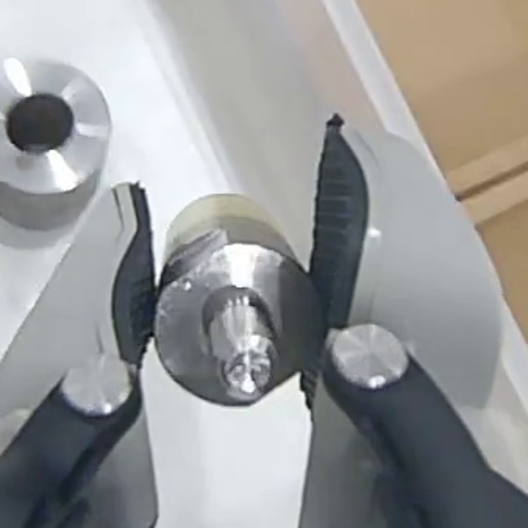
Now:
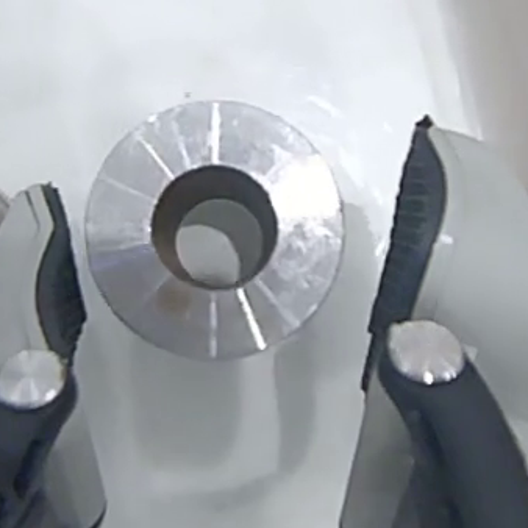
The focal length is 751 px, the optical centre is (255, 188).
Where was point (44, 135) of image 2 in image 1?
out of view
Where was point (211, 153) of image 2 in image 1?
[30, 84]
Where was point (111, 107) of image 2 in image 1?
out of view
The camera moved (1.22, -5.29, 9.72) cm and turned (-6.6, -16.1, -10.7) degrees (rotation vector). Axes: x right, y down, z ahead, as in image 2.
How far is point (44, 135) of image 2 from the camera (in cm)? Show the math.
In image 1: out of view, so can't triangulate
Depth by eye ≈ 16.3 cm
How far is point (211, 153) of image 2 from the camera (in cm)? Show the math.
In image 1: (30, 84)
Lens distortion: small
Without the rotation = (30, 84) rotated by (6.6, 16.1, 10.7) degrees = (274, -20)
Parallax in y = -20 - 153 = -173 px
Pixels from centre = -20 - 188 = -208 px
Depth = (focal length × move down - pixels from centre × move ahead) / parallax = (751 × (-5.29) - (-208) × 9.72) / (-173) = (-3972.79 - (-2021.76)) / (-173) = -1951.03 / (-173) = 11.3 cm
